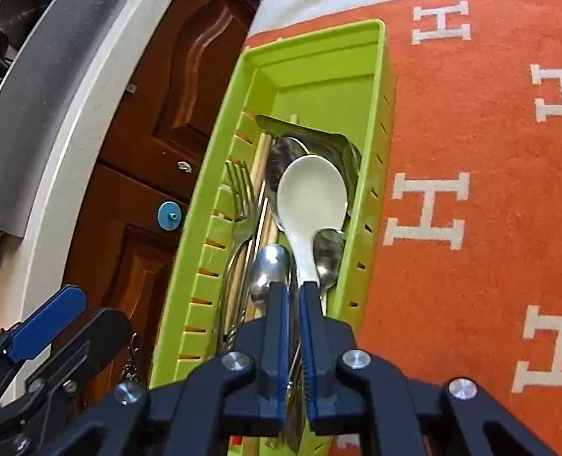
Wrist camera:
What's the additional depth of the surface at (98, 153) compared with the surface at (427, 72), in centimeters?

Approx. 12.8 cm.

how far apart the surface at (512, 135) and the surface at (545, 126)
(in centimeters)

Approx. 2.3 cm.

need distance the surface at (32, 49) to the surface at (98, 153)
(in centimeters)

Approx. 15.2 cm.

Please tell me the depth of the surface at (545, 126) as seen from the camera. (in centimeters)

Approx. 15.2 cm.

